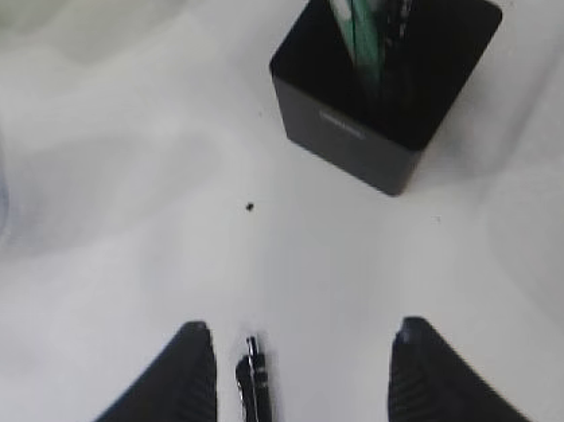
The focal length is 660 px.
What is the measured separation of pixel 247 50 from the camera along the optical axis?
38.3 centimetres

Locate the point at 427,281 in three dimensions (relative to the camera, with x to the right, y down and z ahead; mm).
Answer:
(77, 38, 350)

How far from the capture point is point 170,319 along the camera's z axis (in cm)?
35.9

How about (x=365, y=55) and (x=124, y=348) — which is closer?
(x=365, y=55)

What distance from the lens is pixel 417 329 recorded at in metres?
0.109

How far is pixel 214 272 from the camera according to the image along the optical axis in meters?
0.362

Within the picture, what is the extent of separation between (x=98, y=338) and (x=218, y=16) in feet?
0.639

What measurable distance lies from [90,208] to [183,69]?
0.096 metres

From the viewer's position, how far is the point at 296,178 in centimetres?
36.6

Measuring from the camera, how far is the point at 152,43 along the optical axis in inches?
15.37

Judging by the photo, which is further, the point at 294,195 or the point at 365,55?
the point at 294,195

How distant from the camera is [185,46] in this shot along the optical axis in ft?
1.272

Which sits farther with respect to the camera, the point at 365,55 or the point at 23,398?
the point at 23,398

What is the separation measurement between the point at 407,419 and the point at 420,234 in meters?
0.257

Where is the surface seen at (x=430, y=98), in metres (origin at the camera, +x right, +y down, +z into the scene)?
(0.060, -0.045, 0.264)

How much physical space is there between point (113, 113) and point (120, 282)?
0.098 metres

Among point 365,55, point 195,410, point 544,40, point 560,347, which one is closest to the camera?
point 195,410

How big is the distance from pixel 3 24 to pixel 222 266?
0.652ft

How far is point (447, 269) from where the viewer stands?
1.148ft

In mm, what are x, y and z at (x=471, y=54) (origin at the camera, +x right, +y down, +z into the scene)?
(77, -64, 266)

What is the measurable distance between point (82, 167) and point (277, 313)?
139mm

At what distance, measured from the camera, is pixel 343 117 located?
0.269m

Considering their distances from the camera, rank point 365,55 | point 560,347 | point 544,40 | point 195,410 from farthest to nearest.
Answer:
point 544,40 > point 560,347 > point 365,55 > point 195,410
